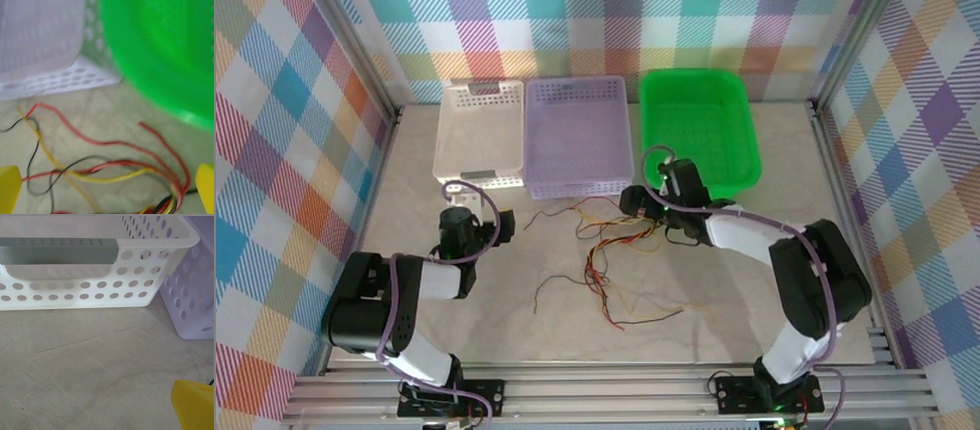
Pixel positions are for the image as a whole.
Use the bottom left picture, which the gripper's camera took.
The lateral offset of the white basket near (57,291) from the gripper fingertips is 2.2 centimeters left.
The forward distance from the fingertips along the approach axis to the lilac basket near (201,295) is 5.7 centimeters.
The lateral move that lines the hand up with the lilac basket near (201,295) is 8.8 centimeters right.
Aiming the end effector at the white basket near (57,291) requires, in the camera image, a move up.
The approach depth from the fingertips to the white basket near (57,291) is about 9.0 centimeters.
